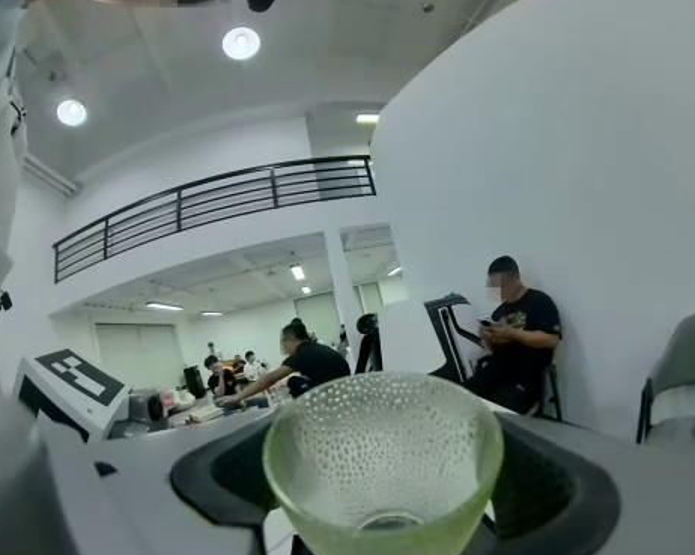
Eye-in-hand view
From this vantage point, how far off is the point at (552, 256)? Report lengths in metres. Just the number.
Answer:
0.94
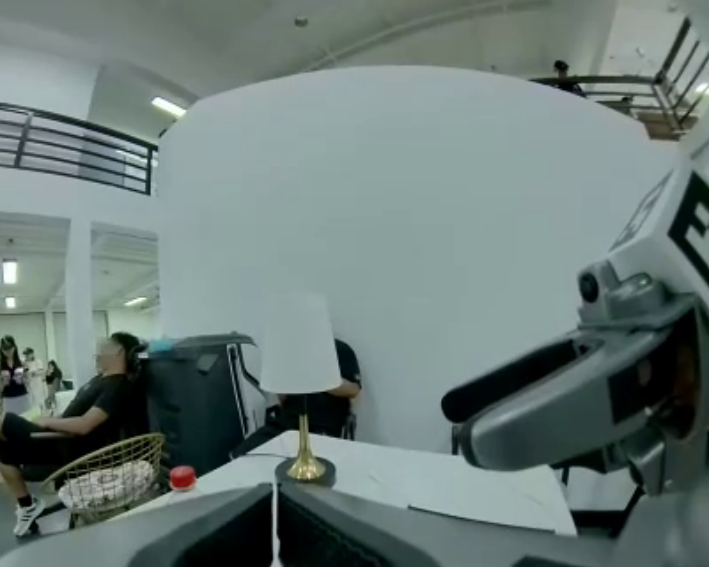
From this vantage point, how far off is the point at (151, 199)? Report lengths in metres. Just the number.
Answer:
2.50
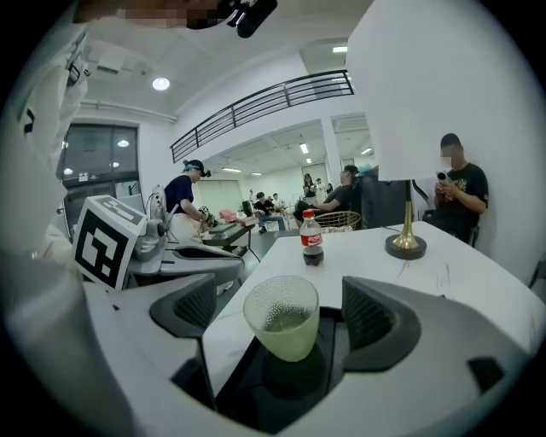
From this vantage point, how far off is the point at (372, 206)? Report lengths in metres. Just the number.
Answer:
1.10
